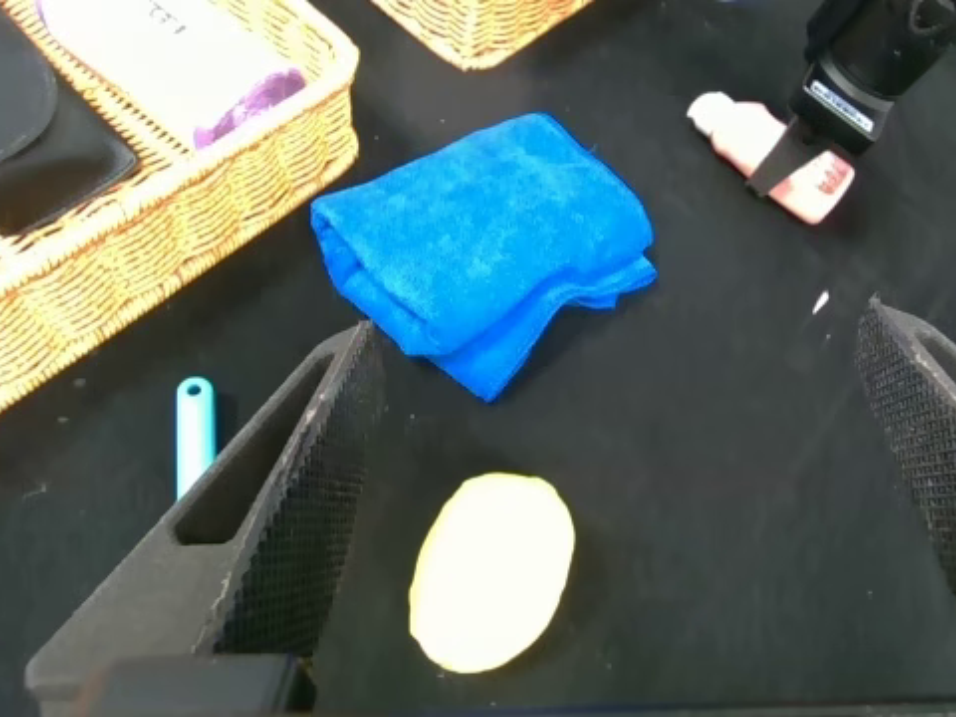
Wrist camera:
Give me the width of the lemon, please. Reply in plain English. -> About 5.9 cm across.
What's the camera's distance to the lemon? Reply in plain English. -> Roughly 24.6 cm.
